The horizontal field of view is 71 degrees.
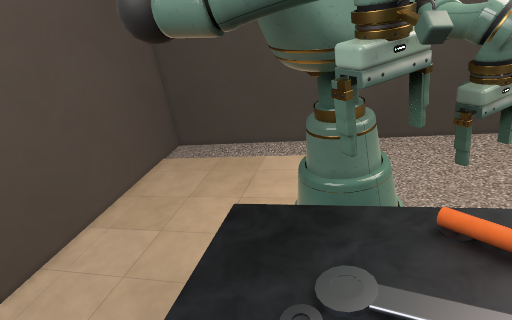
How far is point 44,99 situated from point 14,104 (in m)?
0.177

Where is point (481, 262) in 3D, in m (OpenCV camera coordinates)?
(0.260, 0.118, 0.417)

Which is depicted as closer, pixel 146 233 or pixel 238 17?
pixel 238 17

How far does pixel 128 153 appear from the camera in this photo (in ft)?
8.472

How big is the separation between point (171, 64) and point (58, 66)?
1.002 meters

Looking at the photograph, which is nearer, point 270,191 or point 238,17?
point 238,17

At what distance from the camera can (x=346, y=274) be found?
42.1cm

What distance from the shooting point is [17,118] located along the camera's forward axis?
1.793 metres

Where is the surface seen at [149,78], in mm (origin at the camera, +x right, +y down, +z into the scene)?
(-836, -640, 2840)

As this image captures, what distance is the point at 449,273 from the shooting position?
410 mm

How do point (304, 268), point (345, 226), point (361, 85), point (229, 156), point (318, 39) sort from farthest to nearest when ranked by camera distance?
point (229, 156) → point (318, 39) → point (345, 226) → point (304, 268) → point (361, 85)

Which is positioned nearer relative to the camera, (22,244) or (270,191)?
(22,244)

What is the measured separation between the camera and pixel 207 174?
2590mm

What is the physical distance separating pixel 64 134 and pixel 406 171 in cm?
201.9

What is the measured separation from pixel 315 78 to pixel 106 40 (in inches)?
57.32

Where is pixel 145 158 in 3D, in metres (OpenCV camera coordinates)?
(-0.846, -0.011, 2.769)

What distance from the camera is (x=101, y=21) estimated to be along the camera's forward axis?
2.357 meters

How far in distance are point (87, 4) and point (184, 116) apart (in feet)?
3.670

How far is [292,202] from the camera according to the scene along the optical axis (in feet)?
6.800

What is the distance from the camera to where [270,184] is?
2306 millimetres

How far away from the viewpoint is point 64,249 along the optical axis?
2.019 m

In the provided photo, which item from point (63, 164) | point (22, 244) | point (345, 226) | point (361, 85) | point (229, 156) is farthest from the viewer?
point (229, 156)

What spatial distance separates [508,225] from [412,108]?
0.192 meters
